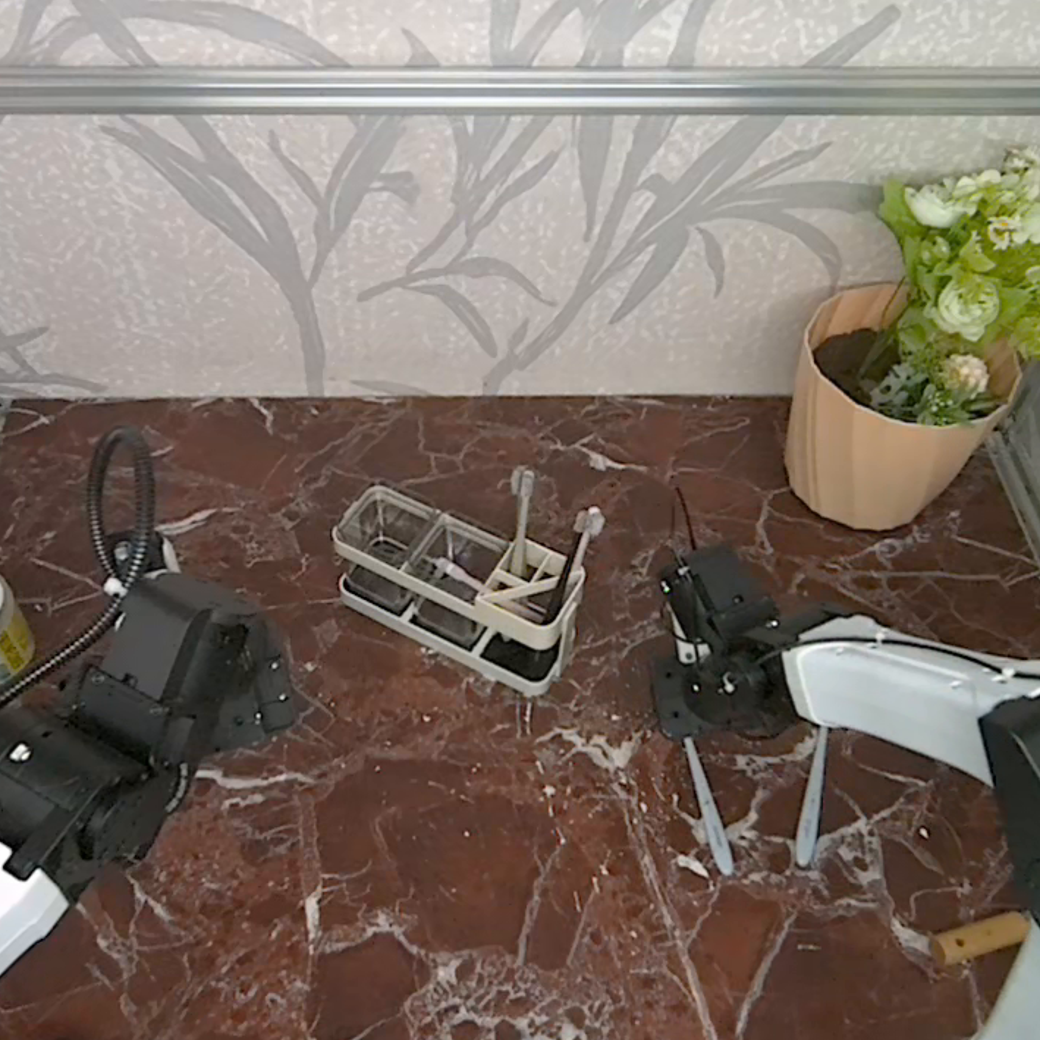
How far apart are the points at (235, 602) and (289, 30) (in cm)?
58.7
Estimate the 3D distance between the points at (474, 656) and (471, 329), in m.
0.387
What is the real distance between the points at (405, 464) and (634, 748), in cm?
40.5
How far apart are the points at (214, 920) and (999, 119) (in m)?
0.997
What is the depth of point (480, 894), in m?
0.879
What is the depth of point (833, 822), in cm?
91.8
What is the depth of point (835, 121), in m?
1.015
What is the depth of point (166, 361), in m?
1.234
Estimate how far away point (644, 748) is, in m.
0.960
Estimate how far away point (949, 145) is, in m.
1.033
